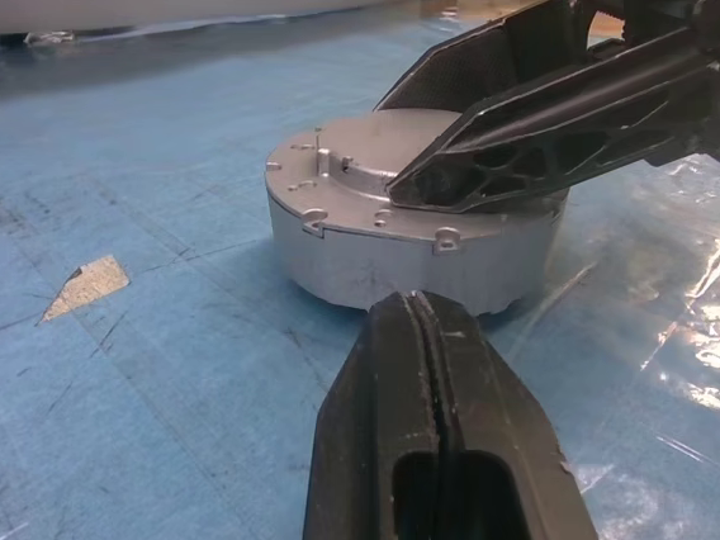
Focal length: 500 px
Prompt: Say the depth of the motor housing near 370,263. (in inches)
Response: 4.9

Prompt: What distance is the surface at 462,459 from the camera at in inches?
Response: 2.3

Prompt: Find the depth of the surface at 456,179. (in inches)
Response: 4.7

